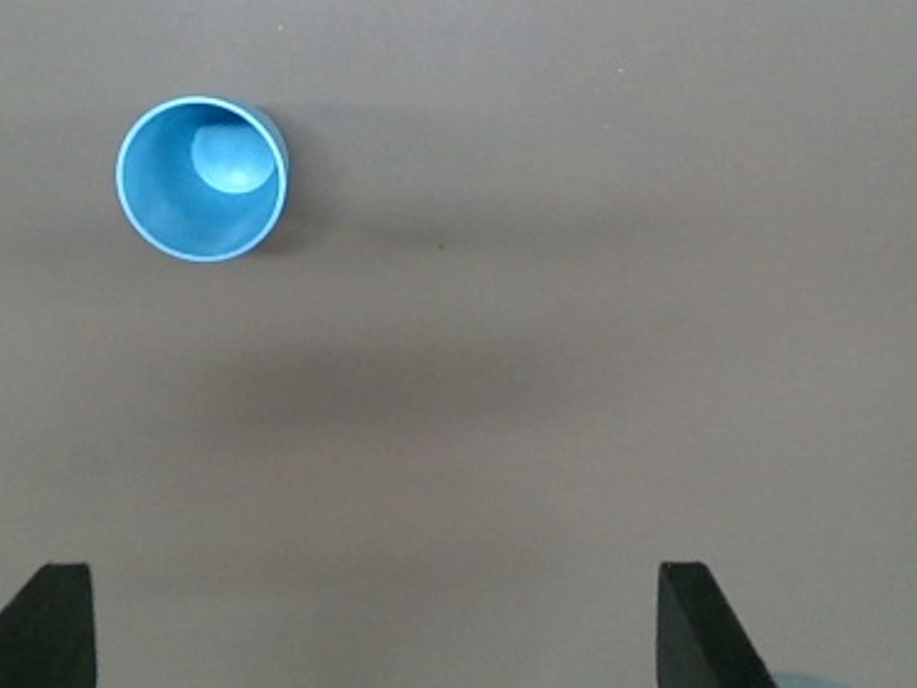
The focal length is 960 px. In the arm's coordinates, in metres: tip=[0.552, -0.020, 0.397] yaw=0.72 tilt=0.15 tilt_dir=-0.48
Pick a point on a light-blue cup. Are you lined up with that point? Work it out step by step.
Light-blue cup: pixel (203, 161)
Going straight down, the gripper lands at: (383, 175)
Gap right in the picture ~ -0.102 m
Gap up in the picture ~ 0.012 m
Picture right, in the arm's axes = (cos(yaw), sin(yaw)) = (cos(0.72), sin(0.72)) = (0.752, 0.659)
Picture up, in the arm's axes = (-sin(yaw), cos(yaw)) = (-0.659, 0.752)
Move = gap right * picture right + gap up * picture up = -0.102 * (0.752, 0.659) + 0.012 * (-0.659, 0.752) = (-0.085, -0.058) m
Goal = tip + move = (0.552, -0.020) + (-0.085, -0.058) = (0.467, -0.078) m
Length of the move = sqrt((-0.085)**2 + (-0.058)**2) = 0.103 m
Lined up (within 0.02 m)? 0.103 >= 0.02, so no
